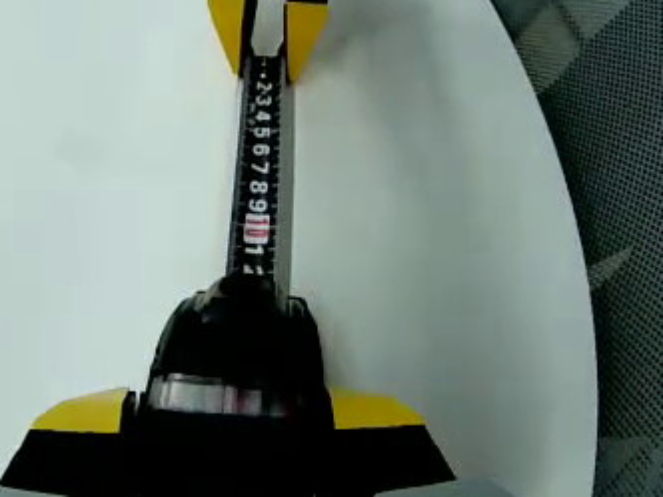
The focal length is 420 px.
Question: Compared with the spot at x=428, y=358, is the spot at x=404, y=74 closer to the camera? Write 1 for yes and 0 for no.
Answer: 0

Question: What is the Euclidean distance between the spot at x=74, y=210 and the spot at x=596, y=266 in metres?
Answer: 0.30

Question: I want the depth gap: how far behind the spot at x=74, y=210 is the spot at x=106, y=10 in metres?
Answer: 0.05

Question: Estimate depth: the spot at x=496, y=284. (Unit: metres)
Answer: 0.20

